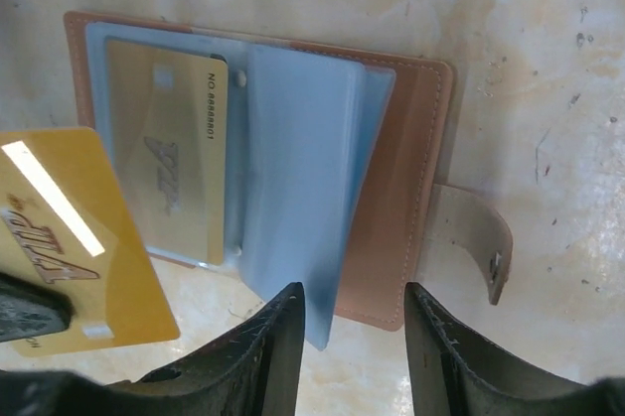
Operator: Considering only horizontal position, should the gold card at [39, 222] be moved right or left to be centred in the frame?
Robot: Right
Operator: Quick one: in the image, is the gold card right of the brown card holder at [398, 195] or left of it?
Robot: Left
